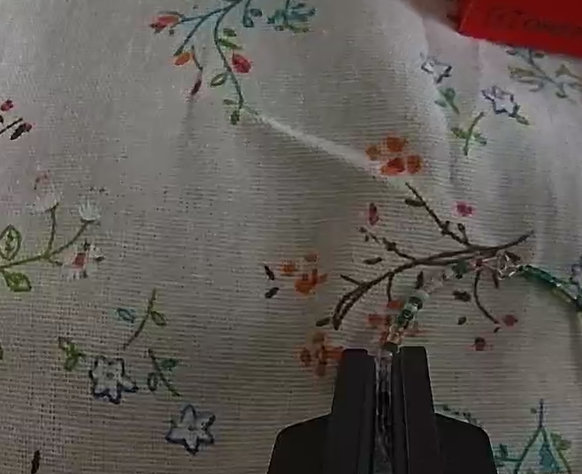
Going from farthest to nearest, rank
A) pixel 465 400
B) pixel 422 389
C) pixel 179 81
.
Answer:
pixel 179 81, pixel 465 400, pixel 422 389

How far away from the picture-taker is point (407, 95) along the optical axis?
0.466 ft

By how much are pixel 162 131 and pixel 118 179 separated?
0.014 meters

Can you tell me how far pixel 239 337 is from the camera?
124 mm

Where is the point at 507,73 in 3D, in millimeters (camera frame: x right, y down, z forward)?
(53, -40, 151)

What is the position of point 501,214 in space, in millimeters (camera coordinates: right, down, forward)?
(46, -5, 136)

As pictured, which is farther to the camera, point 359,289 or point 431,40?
point 431,40

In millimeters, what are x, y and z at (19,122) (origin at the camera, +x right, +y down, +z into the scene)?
(-64, -25, 140)

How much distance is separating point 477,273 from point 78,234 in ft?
0.274

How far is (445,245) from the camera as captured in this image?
0.132 meters

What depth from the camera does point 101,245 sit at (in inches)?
5.08

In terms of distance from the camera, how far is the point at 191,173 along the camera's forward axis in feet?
0.443

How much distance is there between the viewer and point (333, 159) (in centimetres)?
13.6

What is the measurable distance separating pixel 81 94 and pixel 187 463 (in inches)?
3.31

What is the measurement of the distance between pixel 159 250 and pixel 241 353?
0.026 meters

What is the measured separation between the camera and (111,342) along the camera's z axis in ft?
0.401

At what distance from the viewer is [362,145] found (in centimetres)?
13.8

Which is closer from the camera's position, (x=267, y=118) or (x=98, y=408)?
(x=98, y=408)

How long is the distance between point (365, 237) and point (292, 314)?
0.072 feet

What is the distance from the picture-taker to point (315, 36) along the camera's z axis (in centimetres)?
14.6

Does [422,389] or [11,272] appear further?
[11,272]

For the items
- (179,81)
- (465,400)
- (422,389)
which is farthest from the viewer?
(179,81)

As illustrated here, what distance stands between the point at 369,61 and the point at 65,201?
0.075m
